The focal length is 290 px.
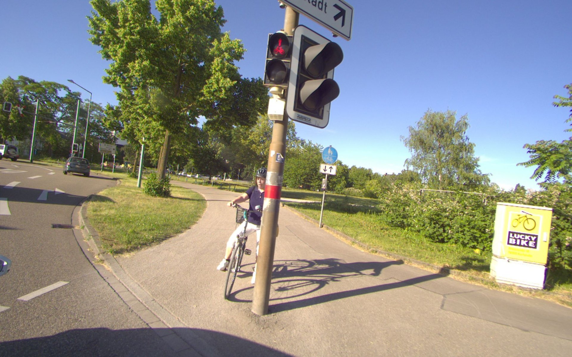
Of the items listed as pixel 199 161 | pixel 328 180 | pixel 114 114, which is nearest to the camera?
pixel 114 114

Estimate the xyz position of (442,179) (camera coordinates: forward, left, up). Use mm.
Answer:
(31512, -16625, 735)

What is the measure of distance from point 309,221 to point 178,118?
7245 millimetres

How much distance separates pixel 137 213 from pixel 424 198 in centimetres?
1128

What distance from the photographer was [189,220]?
350 inches

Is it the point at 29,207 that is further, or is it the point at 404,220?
the point at 404,220

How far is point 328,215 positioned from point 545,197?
8.00 metres

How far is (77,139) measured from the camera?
60229mm

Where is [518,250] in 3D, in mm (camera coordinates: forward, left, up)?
(5391, -4234, -1131)

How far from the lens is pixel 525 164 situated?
10.00 metres

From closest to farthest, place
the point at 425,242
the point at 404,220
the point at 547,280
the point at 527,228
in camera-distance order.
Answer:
1. the point at 527,228
2. the point at 547,280
3. the point at 425,242
4. the point at 404,220

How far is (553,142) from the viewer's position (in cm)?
938

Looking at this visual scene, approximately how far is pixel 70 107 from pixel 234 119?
58.0m

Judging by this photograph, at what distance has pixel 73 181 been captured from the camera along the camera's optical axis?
18042mm

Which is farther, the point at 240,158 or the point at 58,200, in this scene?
the point at 240,158

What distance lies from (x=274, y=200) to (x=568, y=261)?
8.58 metres

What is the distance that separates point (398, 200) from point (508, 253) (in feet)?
26.6

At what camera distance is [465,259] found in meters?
7.77

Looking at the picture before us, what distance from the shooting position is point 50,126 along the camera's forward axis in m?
51.2

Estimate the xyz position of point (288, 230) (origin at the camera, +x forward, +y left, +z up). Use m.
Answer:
(9.39, -0.03, -1.35)

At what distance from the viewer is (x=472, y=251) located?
9.44 meters

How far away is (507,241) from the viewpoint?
545cm

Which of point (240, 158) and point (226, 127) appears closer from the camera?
point (226, 127)
